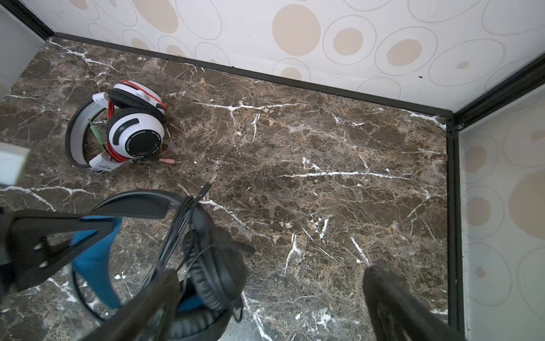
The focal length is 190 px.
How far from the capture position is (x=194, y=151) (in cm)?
43.8

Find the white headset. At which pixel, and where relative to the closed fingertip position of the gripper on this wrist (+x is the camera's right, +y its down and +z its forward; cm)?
(132,130), offset (-26.0, -11.7, 26.4)

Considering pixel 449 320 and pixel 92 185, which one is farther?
pixel 92 185

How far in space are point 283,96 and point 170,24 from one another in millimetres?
322

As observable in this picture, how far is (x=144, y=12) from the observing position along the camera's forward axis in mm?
455

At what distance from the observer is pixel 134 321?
0.065m

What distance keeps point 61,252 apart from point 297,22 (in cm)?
49.8

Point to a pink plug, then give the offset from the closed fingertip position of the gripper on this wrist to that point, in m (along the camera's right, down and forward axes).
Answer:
(167,160), offset (-0.235, -0.065, 0.334)

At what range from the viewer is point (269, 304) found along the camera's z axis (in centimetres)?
34.5

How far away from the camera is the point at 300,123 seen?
448 mm

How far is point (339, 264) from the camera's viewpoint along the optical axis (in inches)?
14.15

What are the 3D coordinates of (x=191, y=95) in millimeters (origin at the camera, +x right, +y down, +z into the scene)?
(-203, -171, 482)

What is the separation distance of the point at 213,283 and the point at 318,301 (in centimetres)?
22.1

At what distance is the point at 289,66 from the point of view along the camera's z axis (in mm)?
484

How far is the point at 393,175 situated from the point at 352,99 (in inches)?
7.45

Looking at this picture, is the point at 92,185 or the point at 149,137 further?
the point at 92,185

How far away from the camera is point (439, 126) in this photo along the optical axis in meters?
0.433

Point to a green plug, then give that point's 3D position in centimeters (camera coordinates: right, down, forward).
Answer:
[94,130], at (-32.2, -6.5, 34.6)

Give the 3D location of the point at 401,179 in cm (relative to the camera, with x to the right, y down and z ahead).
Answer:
(27.1, 2.2, 40.1)

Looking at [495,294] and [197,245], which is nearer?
[197,245]
